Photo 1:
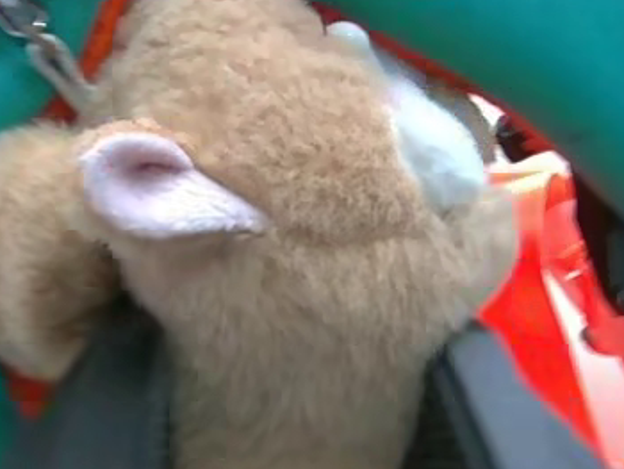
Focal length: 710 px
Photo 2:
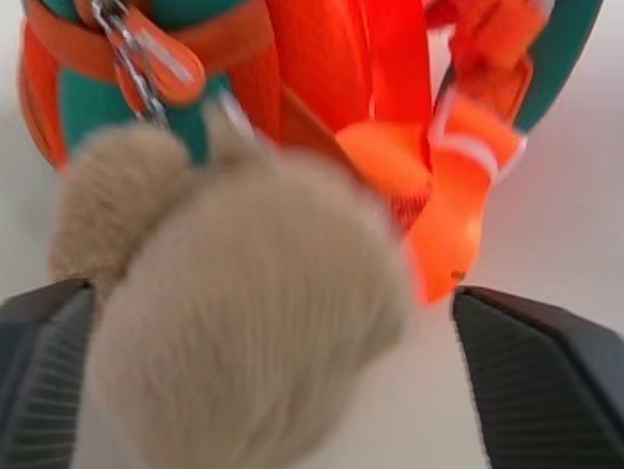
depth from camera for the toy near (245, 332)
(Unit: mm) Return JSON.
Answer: {"result_mm": 117}
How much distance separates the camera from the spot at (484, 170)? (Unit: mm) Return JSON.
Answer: {"result_mm": 205}
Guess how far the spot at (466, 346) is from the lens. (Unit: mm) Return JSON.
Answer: {"result_mm": 104}
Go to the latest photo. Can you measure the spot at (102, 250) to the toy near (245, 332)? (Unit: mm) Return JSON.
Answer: {"result_mm": 32}
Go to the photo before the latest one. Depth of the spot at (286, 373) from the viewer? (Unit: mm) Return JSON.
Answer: {"result_mm": 73}
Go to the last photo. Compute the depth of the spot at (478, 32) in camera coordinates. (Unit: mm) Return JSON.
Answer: {"result_mm": 211}
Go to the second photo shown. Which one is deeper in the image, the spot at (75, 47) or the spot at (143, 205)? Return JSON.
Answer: {"result": "spot at (75, 47)"}
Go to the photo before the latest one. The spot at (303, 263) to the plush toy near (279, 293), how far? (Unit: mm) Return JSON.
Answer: {"result_mm": 4}
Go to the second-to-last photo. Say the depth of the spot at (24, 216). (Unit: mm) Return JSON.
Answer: {"result_mm": 73}
